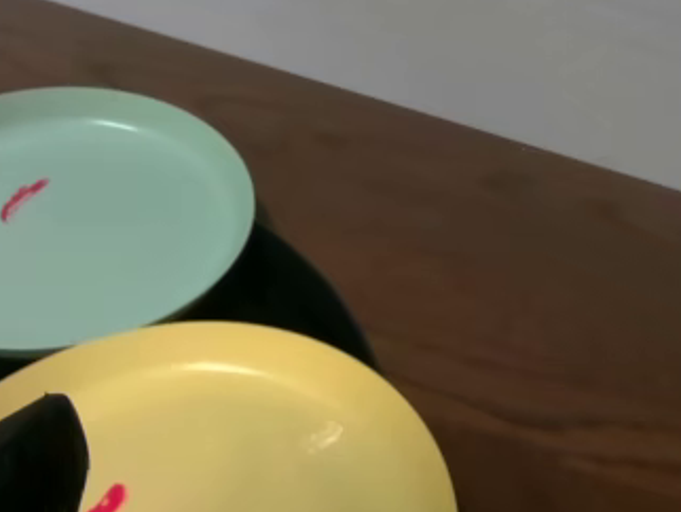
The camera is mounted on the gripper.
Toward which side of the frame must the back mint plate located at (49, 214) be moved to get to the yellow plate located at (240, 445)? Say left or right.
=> right
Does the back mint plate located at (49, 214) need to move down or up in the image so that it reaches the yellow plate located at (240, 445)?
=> down
